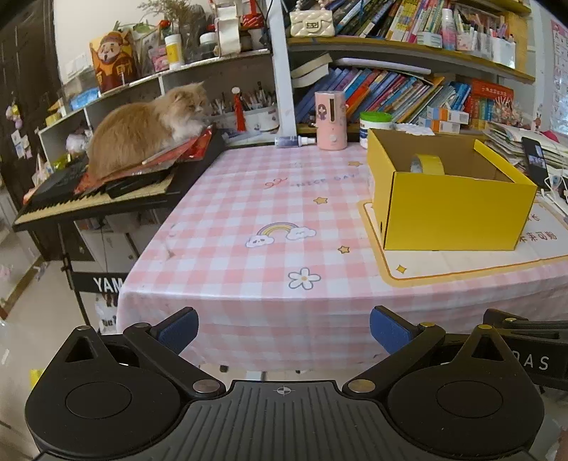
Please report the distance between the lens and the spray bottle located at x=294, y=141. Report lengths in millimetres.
I'd say 726 mm.
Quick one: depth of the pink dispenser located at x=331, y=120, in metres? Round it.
Its depth is about 0.64 m.
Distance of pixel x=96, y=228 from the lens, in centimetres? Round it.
It's roughly 112 cm from the lens.
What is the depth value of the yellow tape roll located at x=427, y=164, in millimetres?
It's 399 mm away.
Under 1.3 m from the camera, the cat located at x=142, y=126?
Yes.
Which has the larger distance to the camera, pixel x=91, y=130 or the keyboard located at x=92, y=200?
Pixel x=91, y=130, I'd say.
